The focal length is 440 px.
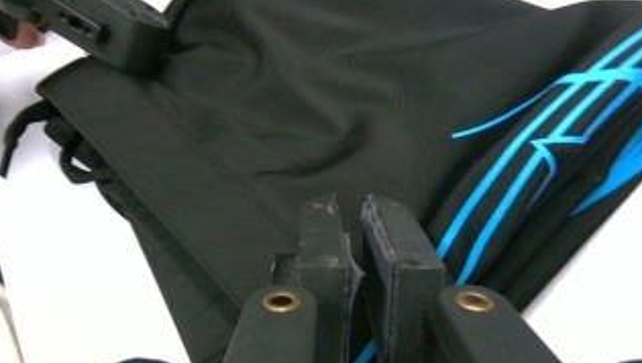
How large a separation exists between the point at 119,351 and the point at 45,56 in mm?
221

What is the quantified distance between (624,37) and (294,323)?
0.122 meters

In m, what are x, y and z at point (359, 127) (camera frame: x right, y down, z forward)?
(0.015, -0.020, 0.171)

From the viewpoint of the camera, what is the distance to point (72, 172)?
0.199m

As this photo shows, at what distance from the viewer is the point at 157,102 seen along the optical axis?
0.188 meters

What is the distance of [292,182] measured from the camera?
0.533ft

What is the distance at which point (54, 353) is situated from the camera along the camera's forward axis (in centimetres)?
14.9

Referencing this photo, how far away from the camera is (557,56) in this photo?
146 mm

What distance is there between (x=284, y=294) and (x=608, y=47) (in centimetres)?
11.4

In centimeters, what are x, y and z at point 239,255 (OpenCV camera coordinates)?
(-2.5, 2.3, 13.5)

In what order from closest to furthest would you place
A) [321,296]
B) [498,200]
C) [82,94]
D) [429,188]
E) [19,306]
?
[321,296], [498,200], [429,188], [19,306], [82,94]

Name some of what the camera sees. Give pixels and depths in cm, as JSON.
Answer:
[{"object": "cloth", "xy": [341, 74], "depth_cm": 18.9}]

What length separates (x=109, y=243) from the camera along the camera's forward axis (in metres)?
0.173

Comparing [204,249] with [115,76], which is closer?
[204,249]

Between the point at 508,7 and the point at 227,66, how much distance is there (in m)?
0.119

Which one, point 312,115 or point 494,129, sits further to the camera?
point 312,115

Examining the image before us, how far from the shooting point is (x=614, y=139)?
131 mm

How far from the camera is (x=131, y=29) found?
172 millimetres
